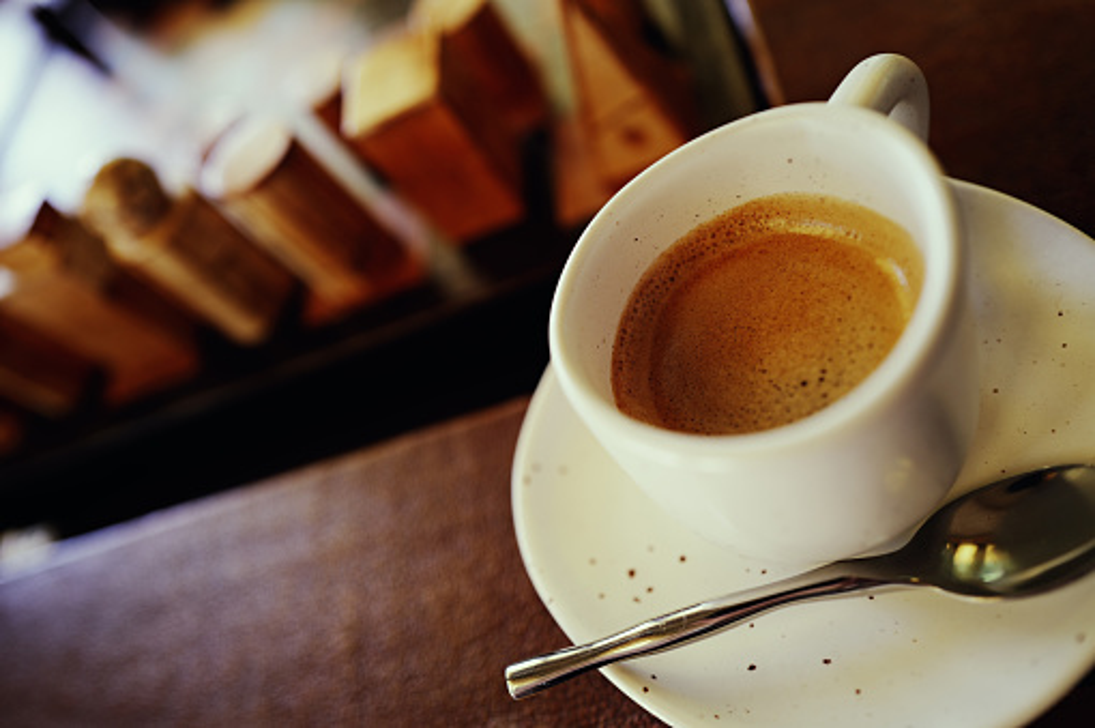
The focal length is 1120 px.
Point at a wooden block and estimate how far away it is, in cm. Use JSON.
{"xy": [305, 220], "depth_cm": 31.4}
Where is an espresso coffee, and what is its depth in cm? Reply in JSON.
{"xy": [765, 314], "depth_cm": 19.4}
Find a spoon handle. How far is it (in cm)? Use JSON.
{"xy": [679, 628], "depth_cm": 17.0}
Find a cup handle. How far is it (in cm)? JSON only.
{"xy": [887, 91], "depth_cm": 16.8}
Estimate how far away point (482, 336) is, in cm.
33.2
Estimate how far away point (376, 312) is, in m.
0.34
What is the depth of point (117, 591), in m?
0.27
